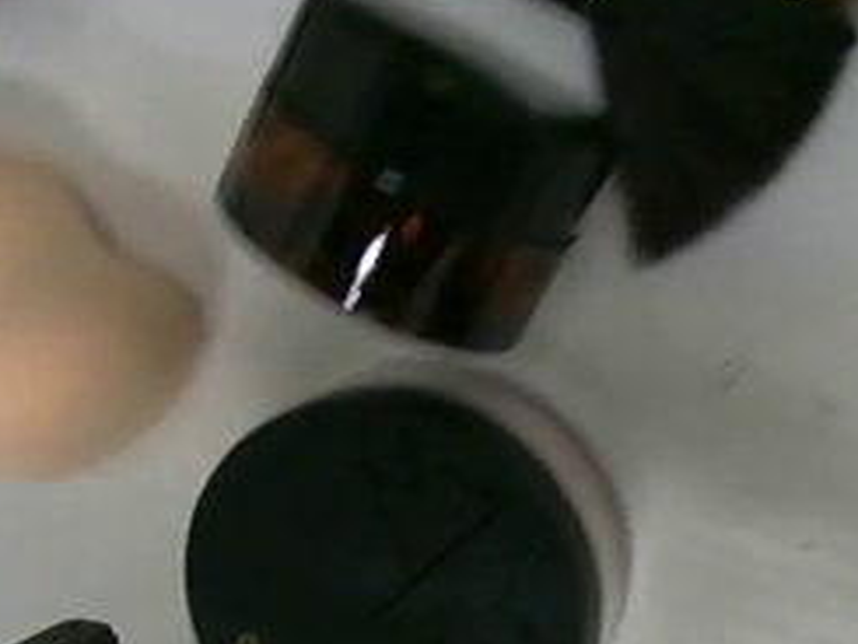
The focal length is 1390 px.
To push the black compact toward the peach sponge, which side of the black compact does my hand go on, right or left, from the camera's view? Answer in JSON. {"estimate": "right"}
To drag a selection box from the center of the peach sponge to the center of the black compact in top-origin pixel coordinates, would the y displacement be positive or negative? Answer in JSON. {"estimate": "positive"}
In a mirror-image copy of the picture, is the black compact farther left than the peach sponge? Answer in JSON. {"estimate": "yes"}
